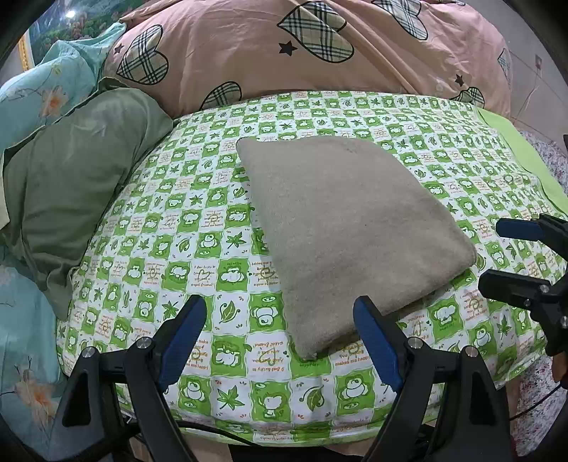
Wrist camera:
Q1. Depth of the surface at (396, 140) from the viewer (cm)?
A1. 38.6 centimeters

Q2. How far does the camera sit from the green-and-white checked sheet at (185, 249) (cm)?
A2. 29.0 centimeters

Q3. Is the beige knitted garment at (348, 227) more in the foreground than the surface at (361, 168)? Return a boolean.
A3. true

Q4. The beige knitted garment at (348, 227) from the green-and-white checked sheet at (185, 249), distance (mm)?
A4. 218 millimeters

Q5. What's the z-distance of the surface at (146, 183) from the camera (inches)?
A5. 15.8 inches

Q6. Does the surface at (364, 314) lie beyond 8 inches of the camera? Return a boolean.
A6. false

